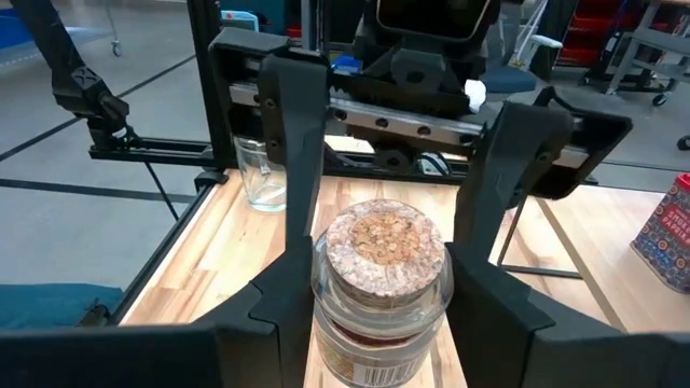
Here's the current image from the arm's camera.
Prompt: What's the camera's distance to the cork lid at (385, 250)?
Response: Around 8.7 centimeters

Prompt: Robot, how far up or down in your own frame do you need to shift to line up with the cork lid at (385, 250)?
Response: 1.3 centimeters up

